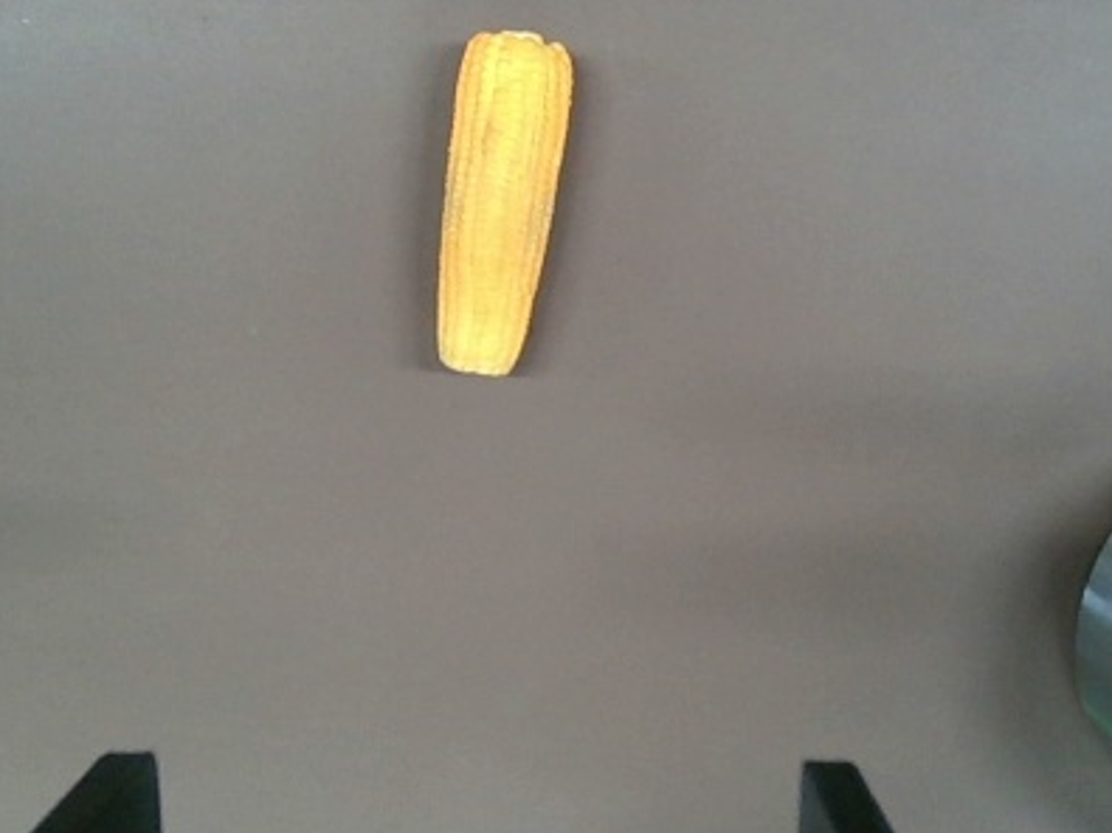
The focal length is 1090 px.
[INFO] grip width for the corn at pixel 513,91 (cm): 4.8
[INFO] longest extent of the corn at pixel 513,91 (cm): 15.3
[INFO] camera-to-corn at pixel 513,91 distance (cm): 46.9
